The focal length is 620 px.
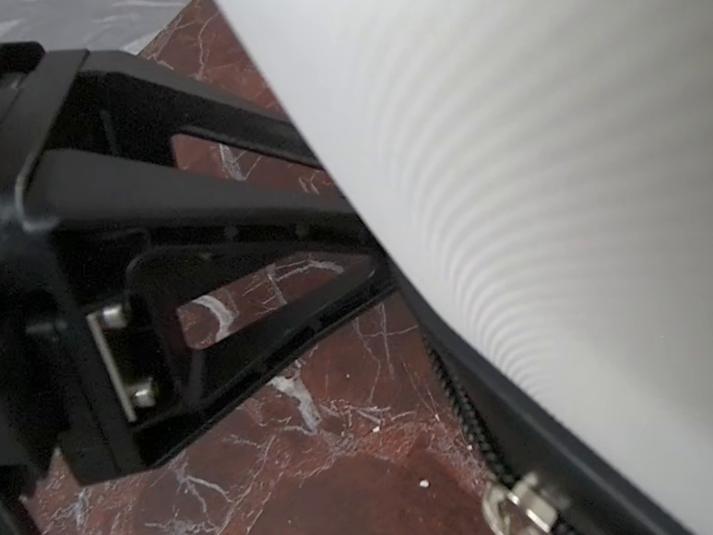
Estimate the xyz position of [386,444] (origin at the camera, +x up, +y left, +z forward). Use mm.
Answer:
(-63, -14, 243)

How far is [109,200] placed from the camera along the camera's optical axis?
125mm

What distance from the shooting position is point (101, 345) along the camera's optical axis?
0.435ft

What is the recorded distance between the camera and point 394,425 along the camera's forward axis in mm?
245

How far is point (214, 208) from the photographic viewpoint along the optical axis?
131 mm

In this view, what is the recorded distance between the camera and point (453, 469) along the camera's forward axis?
22.2 cm

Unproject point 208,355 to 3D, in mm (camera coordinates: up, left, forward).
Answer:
(-19, 33, 160)

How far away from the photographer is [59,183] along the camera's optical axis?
4.91 inches

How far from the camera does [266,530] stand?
253 millimetres

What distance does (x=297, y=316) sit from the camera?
16.0 cm

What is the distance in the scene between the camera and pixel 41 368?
0.431 ft

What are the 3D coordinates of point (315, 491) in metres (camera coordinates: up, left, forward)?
(-0.080, 0.012, 0.250)

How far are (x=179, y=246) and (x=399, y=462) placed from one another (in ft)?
0.447
